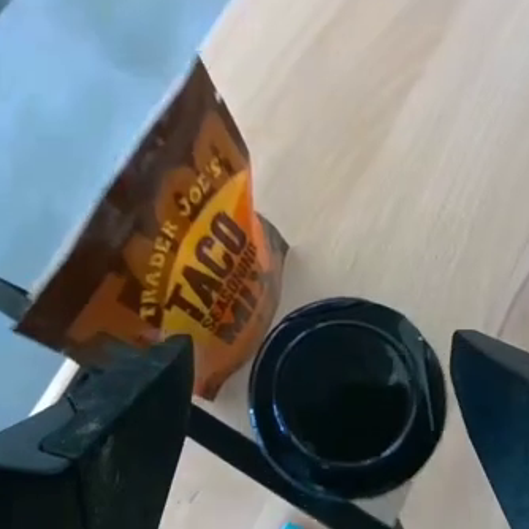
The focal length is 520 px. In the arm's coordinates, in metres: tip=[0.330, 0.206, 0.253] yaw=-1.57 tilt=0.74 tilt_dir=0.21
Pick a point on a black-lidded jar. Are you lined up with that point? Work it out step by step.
Black-lidded jar: at (346, 411)
Going straight down, the gripper lands at: (319, 358)
Gap right in the picture: about 0.005 m
Gap up in the picture: about -0.011 m
Picture right, in the arm's axes = (cos(yaw), sin(yaw)) = (cos(-1.57), sin(-1.57)) = (0.001, -1.000)
Picture up, in the arm's axes = (-sin(yaw), cos(yaw)) = (1.000, 0.001)
Move = gap right * picture right + gap up * picture up = 0.005 * (0.001, -1.000) + (-0.011) * (1.000, 0.001) = (-0.011, -0.005) m
New position = tip + move = (0.330, 0.206) + (-0.011, -0.005) = (0.319, 0.201) m
Distance to move = sqrt((-0.011)^2 + (-0.005)^2) = 0.012 m
Lined up (within 0.02 m)? 0.012 < 0.02, so yes
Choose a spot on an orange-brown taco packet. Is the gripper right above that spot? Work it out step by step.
Orange-brown taco packet: at (156, 252)
Going straight down, the gripper lands at: (319, 358)
Gap right in the picture: about -0.043 m
Gap up in the picture: about 0.030 m
Picture right, in the arm's axes = (cos(yaw), sin(yaw)) = (cos(-1.57), sin(-1.57)) = (0.001, -1.000)
Picture up, in the arm's axes = (-sin(yaw), cos(yaw)) = (1.000, 0.001)
Move = gap right * picture right + gap up * picture up = -0.043 * (0.001, -1.000) + 0.030 * (1.000, 0.001) = (0.030, 0.043) m
New position = tip + move = (0.330, 0.206) + (0.030, 0.043) = (0.360, 0.249) m
Distance to move = sqrt(0.030^2 + 0.043^2) = 0.052 m
Lined up (within 0.02 m)? 0.052 >= 0.02, so no
